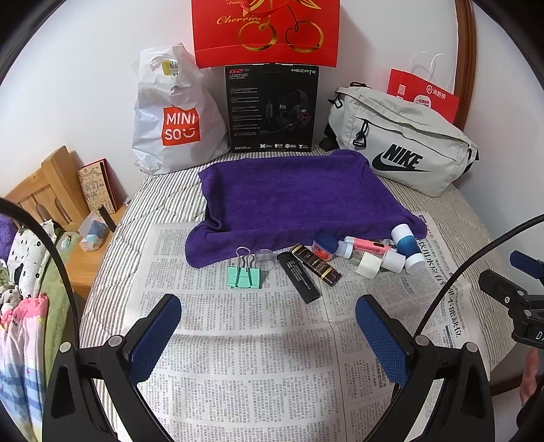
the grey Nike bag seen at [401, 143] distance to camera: 36.2 cm.
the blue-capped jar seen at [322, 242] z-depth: 27.0 cm.
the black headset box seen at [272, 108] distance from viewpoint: 42.2 cm.
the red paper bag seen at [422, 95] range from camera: 34.7 cm.
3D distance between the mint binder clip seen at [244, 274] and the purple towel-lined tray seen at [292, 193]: 19.3 cm.
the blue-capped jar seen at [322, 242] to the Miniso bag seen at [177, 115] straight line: 37.2 cm.
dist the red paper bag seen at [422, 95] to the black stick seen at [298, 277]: 57.7 cm.
